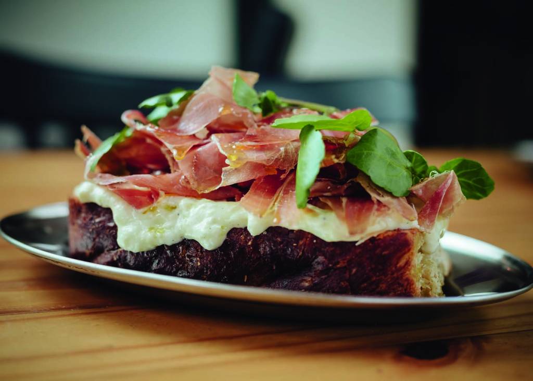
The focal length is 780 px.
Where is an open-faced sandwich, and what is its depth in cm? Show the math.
Position in the image: (267, 195)
Edge pixels: (85, 176), (485, 195)
Span in pixels = √((485 - 85)² + (195 - 176)²) = 400 px
Real span ≈ 15.3 cm
Distance from the camera = focal length × real span / span in pixels = 780 × 15.3 / 400 = 29.8 cm
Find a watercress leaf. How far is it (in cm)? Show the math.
Position in the image: (327, 122)
Edge pixels: (273, 123), (371, 120)
Span in pixels = √((371 - 273)² + (123 - 120)²) = 98 px
Real span ≈ 3.5 cm
Distance from the camera = focal length × real span / span in pixels = 780 × 3.5 / 98 = 27.9 cm
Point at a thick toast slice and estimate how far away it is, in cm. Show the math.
Position in the image: (271, 257)
Edge pixels: (68, 238), (442, 273)
Span in pixels = √((442 - 68)² + (273 - 238)²) = 376 px
Real span ≈ 14.2 cm
Distance from the camera = focal length × real span / span in pixels = 780 × 14.2 / 376 = 29.5 cm
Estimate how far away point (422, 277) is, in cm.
30.0
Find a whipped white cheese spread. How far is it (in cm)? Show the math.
Position in the image: (217, 221)
Edge pixels: (73, 195), (444, 226)
Span in pixels = √((444 - 73)² + (226 - 195)²) = 372 px
Real span ≈ 14.2 cm
Distance from the camera = focal length × real span / span in pixels = 780 × 14.2 / 372 = 29.8 cm
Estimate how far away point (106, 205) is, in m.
0.33
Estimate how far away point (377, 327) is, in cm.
27.1
